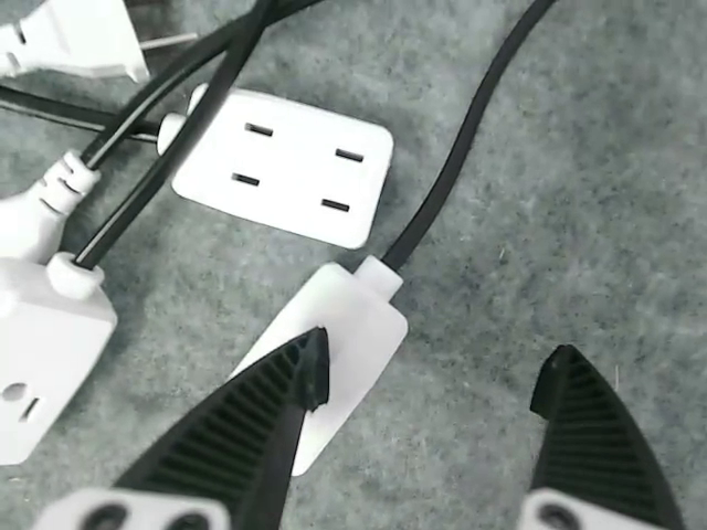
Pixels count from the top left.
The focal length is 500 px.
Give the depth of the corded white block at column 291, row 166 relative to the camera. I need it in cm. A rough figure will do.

The corded white block at column 291, row 166 sits about 12 centimetres away.

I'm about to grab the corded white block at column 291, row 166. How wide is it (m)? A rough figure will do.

Something like 0.03 metres.

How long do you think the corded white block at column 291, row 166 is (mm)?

My estimate is 43 millimetres.

